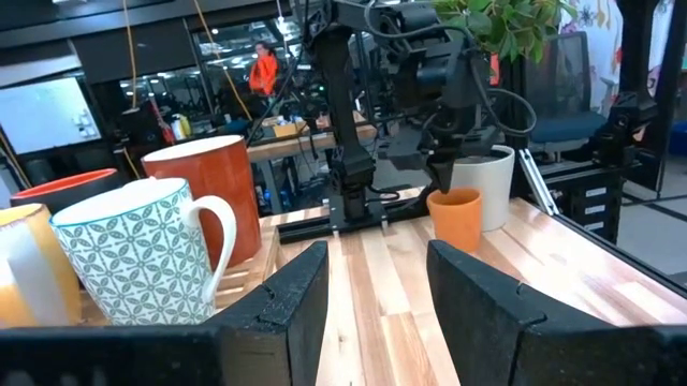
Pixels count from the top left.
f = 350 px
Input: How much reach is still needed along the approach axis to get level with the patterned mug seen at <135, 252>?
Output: That'd be 9.7 centimeters.
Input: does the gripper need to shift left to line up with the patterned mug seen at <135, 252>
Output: Yes
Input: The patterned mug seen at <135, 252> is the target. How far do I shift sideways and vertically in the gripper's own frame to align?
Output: Shift 14.5 centimeters left and 5.4 centimeters down.
